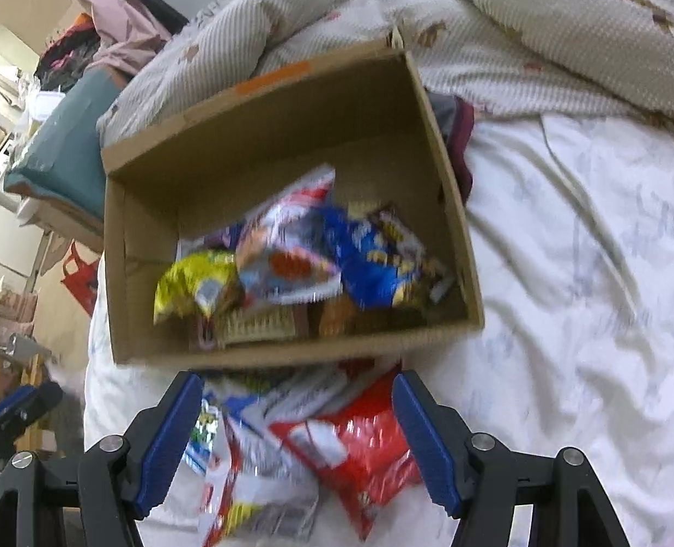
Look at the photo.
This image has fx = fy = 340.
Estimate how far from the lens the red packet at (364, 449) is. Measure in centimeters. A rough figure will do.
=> 18 cm
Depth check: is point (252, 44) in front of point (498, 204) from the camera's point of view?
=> nope
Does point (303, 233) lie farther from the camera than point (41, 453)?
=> nope
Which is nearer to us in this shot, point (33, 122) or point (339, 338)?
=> point (339, 338)
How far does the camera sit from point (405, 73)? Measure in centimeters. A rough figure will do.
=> 20 cm
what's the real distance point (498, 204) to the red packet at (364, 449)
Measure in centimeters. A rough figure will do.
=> 22 cm
